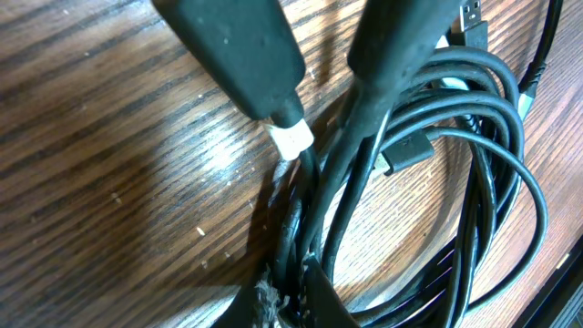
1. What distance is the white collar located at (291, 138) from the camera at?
2.7 in.
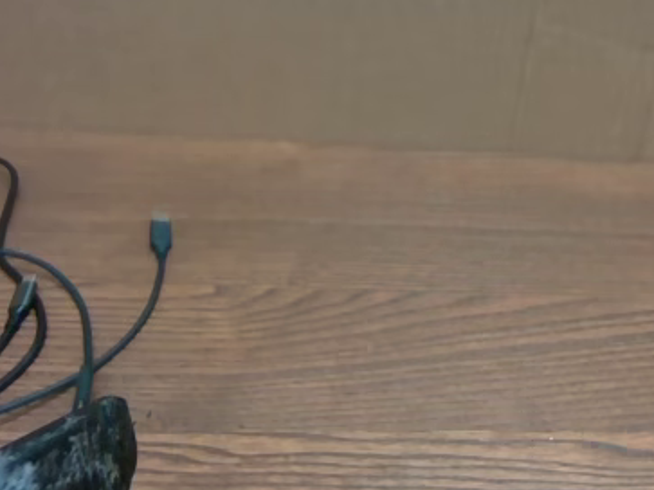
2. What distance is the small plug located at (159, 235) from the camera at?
17.3 in.
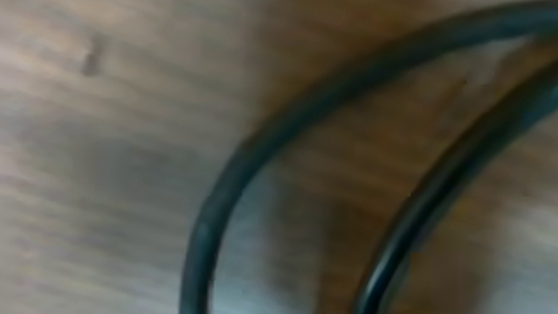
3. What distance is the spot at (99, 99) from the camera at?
3.4 in.
